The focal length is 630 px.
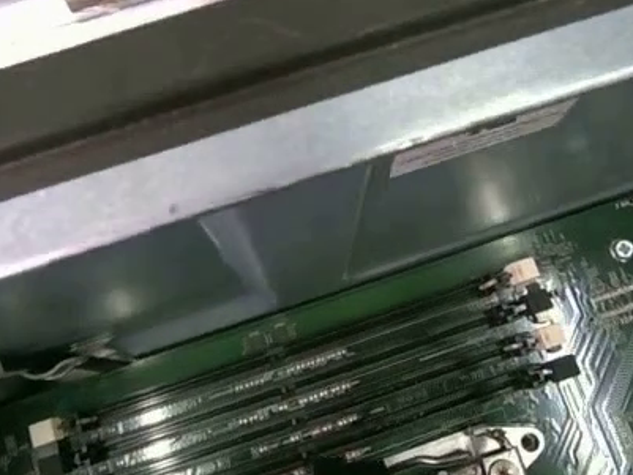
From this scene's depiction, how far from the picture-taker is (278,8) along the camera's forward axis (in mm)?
57

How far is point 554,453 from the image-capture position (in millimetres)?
193

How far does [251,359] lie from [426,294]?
0.197ft

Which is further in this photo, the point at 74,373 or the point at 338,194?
the point at 74,373

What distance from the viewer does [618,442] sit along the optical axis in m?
0.193

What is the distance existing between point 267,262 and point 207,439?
8.4cm

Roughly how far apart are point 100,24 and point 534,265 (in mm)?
191

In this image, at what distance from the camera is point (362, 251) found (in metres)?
0.160

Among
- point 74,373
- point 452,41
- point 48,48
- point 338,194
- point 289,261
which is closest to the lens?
point 452,41

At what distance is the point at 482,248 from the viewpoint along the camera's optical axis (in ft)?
0.674

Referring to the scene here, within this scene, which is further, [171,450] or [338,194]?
[171,450]

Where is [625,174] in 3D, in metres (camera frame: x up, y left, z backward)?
(0.018, -0.086, -0.174)

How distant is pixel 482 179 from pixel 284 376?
0.327 ft

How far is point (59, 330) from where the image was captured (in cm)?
14.5

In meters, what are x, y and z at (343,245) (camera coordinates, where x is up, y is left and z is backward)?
(-0.002, -0.006, -0.144)

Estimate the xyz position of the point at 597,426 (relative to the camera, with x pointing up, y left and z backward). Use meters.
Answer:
(-0.060, -0.088, -0.194)

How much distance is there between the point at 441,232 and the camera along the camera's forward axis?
17.3cm

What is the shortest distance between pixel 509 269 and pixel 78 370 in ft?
0.444

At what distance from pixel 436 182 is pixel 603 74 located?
2.39 inches

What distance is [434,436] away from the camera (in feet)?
0.631

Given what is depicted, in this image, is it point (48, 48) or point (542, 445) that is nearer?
point (542, 445)

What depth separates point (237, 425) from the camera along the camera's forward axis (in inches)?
7.65

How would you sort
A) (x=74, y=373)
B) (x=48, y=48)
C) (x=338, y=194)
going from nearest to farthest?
(x=338, y=194) → (x=74, y=373) → (x=48, y=48)
